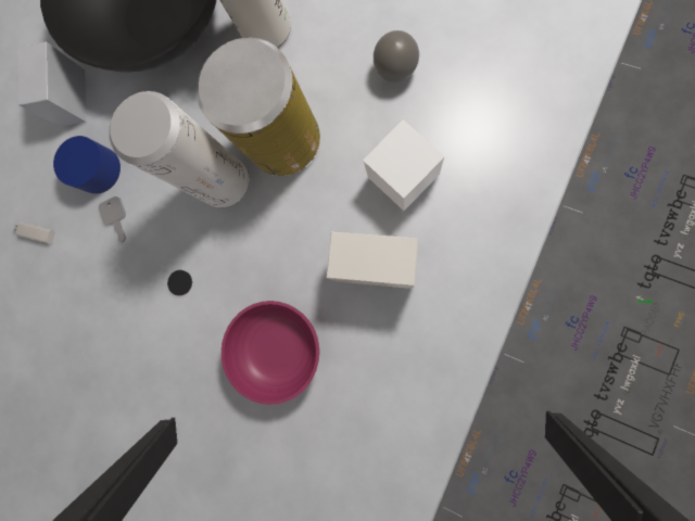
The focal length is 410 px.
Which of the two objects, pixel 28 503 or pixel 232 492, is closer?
pixel 232 492

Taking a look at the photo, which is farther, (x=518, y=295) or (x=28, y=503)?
(x=28, y=503)

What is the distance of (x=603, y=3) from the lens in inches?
14.81

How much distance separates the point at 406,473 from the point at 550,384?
692 mm

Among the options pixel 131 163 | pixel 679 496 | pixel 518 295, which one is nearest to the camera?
pixel 131 163

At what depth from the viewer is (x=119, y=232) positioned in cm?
41.6

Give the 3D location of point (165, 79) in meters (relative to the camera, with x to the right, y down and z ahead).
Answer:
(-0.192, -0.191, 0.430)

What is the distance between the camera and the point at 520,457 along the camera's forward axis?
90.6 cm

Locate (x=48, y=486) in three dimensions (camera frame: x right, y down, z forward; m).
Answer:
(-0.295, 0.223, 0.401)

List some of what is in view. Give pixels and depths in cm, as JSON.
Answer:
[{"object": "bowl", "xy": [269, 352], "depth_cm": 38.1}, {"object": "coin", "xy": [179, 282], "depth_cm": 40.2}, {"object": "block", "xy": [373, 259], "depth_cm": 32.1}, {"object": "can", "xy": [176, 150], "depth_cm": 28.1}, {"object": "ball", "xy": [395, 55], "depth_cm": 35.6}, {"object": "key", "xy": [113, 215], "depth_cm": 41.8}]

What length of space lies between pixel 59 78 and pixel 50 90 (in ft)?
0.07

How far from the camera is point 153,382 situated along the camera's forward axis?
0.40m

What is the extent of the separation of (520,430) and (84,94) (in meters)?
0.99

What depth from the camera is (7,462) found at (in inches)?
16.12

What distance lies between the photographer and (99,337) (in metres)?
0.41

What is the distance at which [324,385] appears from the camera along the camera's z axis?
1.229ft

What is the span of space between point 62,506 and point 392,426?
33.3 centimetres

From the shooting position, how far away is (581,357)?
91.0 cm
